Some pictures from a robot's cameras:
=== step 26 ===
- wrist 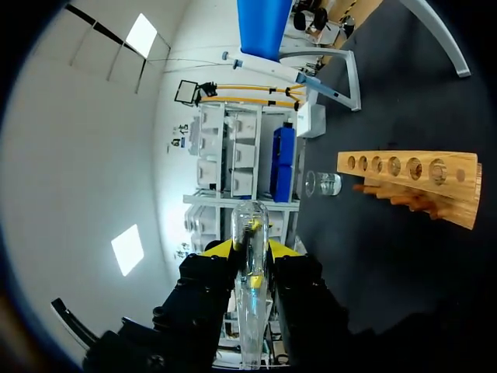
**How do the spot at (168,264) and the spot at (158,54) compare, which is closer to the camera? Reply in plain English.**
Between the spot at (168,264) and the spot at (158,54), the one closer to the camera is the spot at (158,54).

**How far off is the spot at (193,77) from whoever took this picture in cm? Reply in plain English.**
The spot at (193,77) appears at a camera distance of 213 cm.

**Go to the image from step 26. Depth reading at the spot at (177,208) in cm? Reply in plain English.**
Relative to the camera, the spot at (177,208) sits at a depth of 249 cm.

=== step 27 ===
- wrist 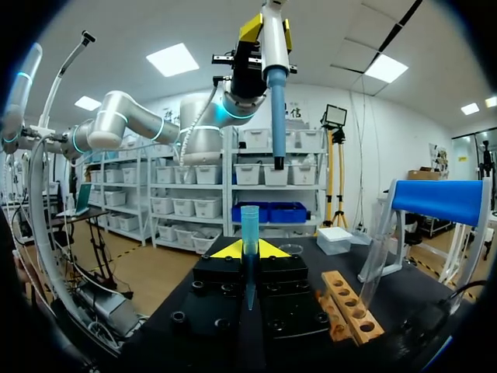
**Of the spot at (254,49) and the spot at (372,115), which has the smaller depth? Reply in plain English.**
Between the spot at (254,49) and the spot at (372,115), the one closer to the camera is the spot at (254,49).

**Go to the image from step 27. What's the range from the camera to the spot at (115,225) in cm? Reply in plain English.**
Relative to the camera, the spot at (115,225) sits at a depth of 210 cm.

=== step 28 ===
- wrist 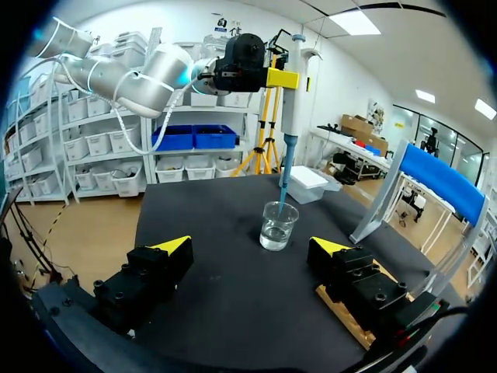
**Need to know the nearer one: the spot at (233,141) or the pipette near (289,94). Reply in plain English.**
Measured from the camera, the closer of the spot at (233,141) and the pipette near (289,94) is the pipette near (289,94).

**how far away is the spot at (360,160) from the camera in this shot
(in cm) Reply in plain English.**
The camera sees the spot at (360,160) at a depth of 274 cm.

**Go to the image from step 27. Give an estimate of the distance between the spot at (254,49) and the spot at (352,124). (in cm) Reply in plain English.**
The real-world distance between the spot at (254,49) and the spot at (352,124) is approximately 277 cm.

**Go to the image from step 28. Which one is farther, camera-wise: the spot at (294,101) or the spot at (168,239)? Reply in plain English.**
Depth comparison of the spot at (294,101) and the spot at (168,239): the farther is the spot at (168,239).

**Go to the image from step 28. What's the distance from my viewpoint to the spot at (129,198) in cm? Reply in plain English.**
The camera is separated from the spot at (129,198) by 147 cm.

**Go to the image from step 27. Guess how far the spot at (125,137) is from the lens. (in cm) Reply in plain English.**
Seen from the camera, the spot at (125,137) lies at a depth of 215 cm.

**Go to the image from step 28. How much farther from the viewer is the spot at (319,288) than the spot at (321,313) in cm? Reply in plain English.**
The spot at (319,288) sits deeper in the scene than the spot at (321,313), by 3 cm.

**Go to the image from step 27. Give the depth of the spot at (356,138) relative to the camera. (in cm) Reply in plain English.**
The depth at the spot at (356,138) is 224 cm.

